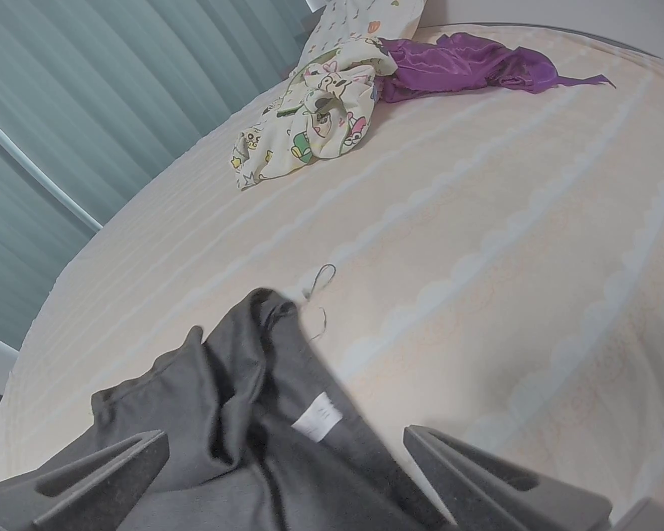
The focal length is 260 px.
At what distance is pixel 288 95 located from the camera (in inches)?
14.96

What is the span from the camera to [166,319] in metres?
0.241

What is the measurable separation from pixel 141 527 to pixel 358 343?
0.196m

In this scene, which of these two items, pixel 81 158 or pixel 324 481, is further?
pixel 81 158

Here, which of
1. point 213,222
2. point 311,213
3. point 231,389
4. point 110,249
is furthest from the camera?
point 110,249

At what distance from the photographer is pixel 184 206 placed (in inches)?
18.68

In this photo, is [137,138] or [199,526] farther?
[137,138]

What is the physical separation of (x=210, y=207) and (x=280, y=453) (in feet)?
1.257

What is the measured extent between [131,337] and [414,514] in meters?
0.333

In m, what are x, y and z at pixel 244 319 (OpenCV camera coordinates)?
(-0.061, 0.038, 0.173)

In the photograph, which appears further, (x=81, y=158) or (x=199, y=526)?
(x=81, y=158)

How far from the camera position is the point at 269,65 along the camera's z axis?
4.313 feet

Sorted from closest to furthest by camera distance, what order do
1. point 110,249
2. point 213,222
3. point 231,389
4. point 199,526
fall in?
point 199,526
point 231,389
point 213,222
point 110,249

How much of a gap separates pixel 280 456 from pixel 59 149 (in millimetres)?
1824

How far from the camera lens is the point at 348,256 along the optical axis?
20.3cm

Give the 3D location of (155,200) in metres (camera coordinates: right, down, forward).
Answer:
(-0.522, -0.217, 0.675)

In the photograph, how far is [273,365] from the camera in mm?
150

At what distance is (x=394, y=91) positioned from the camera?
0.387 m

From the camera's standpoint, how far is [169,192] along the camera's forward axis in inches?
25.00

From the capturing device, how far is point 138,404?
163 mm

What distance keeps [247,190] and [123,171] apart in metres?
1.404

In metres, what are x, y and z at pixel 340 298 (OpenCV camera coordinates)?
(0.006, 0.022, 0.179)

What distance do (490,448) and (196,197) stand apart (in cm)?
55.2
